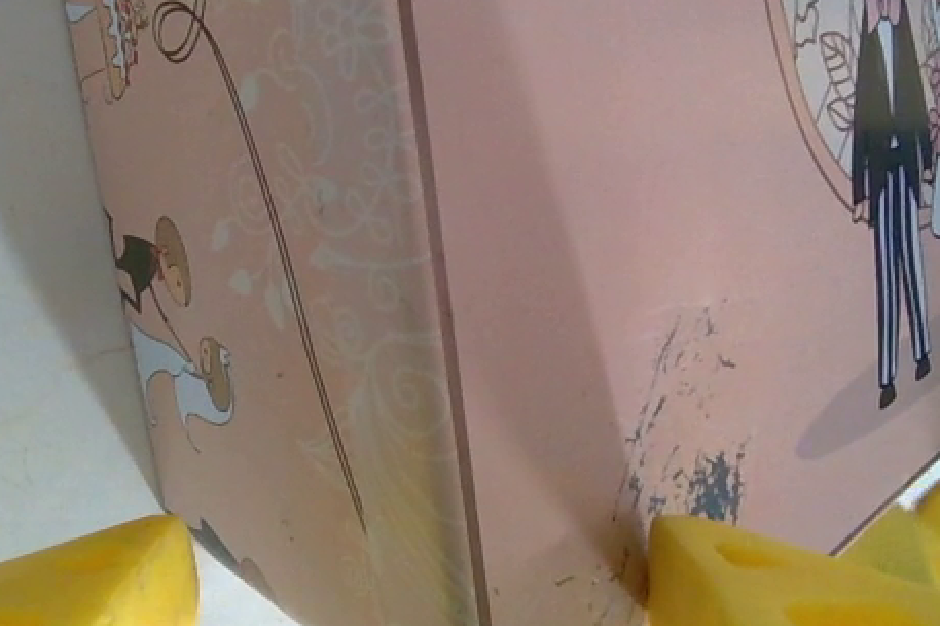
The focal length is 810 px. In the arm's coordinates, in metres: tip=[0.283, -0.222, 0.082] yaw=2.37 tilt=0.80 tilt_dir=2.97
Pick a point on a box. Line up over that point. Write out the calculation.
Box: at (566, 176)
Where the gripper would land: (415, 557)
Gap right in the picture ≈ 0.003 m
Gap up in the picture ≈ 0.044 m
Picture right, in the arm's axes = (cos(yaw), sin(yaw)) = (cos(2.37), sin(2.37)) = (-0.717, 0.697)
Picture up, in the arm's axes = (-sin(yaw), cos(yaw)) = (-0.697, -0.717)
Move = gap right × picture right + gap up × picture up = 0.003 × (-0.717, 0.697) + 0.044 × (-0.697, -0.717) = (-0.033, -0.029) m
New position = tip + move = (0.283, -0.222) + (-0.033, -0.029) = (0.250, -0.251) m
Distance to move = √((-0.033)² + (-0.029)²) = 0.044 m
Already lined up (within 0.02 m)? 0.044 ≥ 0.02, so no
